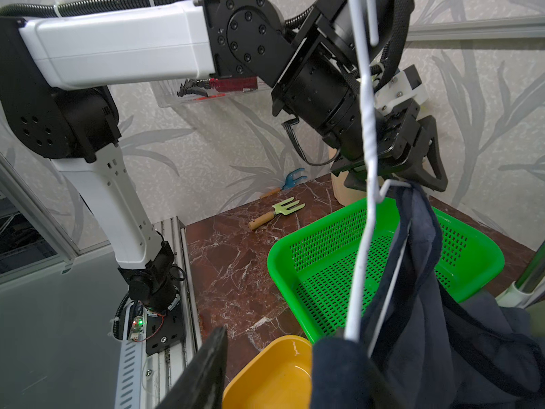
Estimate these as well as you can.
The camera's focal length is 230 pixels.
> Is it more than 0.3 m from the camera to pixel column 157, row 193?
yes
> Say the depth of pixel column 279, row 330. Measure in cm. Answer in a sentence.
The depth of pixel column 279, row 330 is 43.1 cm.
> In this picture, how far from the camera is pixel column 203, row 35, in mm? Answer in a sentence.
The camera sees pixel column 203, row 35 at a depth of 199 mm.
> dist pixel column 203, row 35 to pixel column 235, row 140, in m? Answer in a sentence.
The straight-line distance between pixel column 203, row 35 and pixel column 235, row 140 is 0.543 m.
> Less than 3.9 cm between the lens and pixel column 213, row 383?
no
